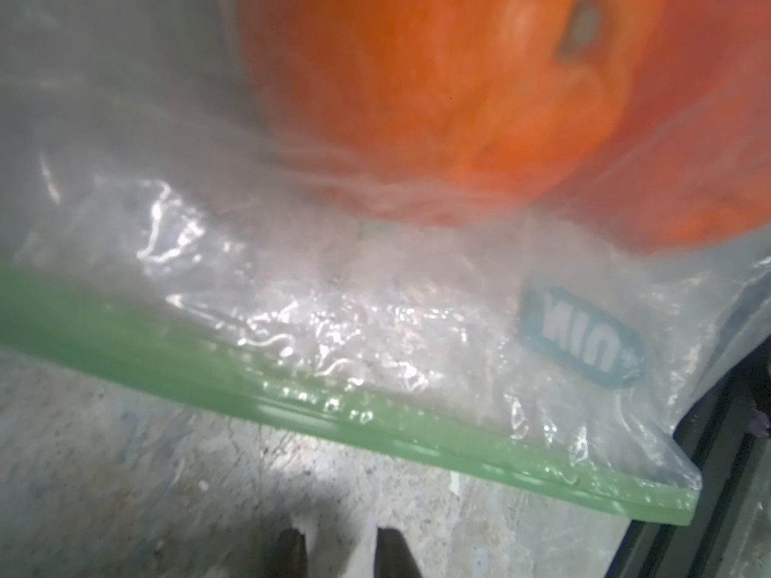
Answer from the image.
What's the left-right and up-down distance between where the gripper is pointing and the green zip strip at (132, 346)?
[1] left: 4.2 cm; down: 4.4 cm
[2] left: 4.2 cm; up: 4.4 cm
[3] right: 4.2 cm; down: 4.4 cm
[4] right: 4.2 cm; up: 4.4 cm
[2]

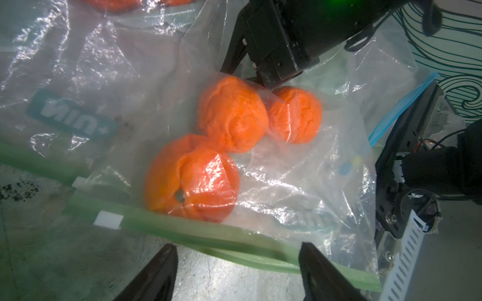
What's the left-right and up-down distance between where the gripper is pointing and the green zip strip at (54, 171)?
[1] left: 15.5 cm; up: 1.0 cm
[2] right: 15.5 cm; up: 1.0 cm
[1]

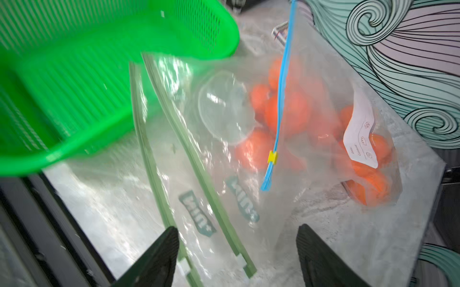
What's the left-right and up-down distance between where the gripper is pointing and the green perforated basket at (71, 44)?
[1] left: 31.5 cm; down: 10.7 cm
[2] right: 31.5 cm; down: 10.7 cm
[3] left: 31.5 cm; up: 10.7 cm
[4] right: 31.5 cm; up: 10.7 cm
[3]

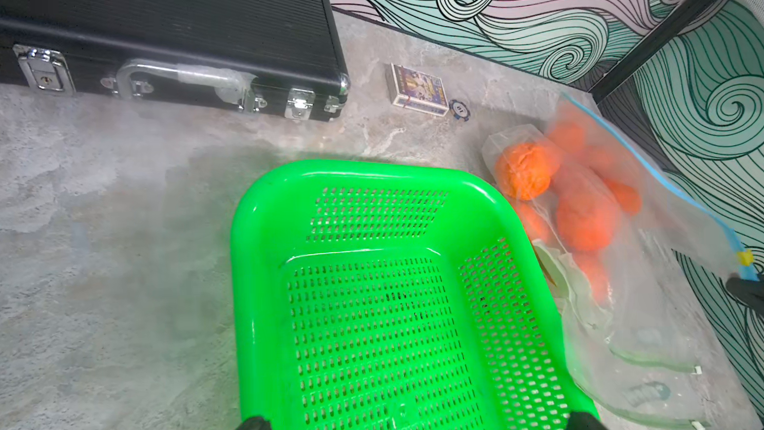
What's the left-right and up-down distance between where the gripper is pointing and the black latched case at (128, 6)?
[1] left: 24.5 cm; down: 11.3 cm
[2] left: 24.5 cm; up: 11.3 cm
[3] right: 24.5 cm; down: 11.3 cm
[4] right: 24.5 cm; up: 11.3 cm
[2]

